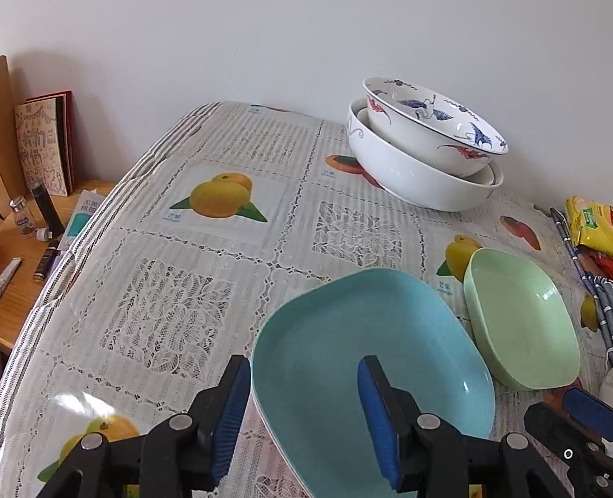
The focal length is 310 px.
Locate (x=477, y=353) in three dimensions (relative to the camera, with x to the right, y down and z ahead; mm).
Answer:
(116, 67, 176)

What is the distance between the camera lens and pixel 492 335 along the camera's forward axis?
230mm

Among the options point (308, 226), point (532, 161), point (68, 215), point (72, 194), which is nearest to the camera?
point (308, 226)

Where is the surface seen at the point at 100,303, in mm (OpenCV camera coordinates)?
(-147, 35, 182)

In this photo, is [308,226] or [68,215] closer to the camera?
[308,226]

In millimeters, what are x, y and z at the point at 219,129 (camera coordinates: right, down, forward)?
(-109, -155, 363)

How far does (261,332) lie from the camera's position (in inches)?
6.15

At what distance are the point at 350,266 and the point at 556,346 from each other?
239 millimetres

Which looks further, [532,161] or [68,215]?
[68,215]

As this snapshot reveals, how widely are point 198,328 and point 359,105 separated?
0.966 ft

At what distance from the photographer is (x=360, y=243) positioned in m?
0.27

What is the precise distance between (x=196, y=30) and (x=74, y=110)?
0.971 ft

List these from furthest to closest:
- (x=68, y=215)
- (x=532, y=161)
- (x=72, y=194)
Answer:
(x=72, y=194)
(x=68, y=215)
(x=532, y=161)

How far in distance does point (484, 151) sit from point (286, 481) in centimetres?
30.9

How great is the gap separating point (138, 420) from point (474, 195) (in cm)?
33.6

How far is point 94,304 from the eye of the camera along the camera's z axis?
0.593ft

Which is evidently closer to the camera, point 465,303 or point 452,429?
point 452,429

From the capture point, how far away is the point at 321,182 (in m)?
0.32

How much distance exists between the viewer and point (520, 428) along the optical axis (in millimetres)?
174

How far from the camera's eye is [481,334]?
0.20 metres

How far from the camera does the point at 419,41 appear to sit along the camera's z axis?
13.29 inches

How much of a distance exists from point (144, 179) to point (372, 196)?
237 millimetres

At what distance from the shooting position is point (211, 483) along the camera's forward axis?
57 millimetres
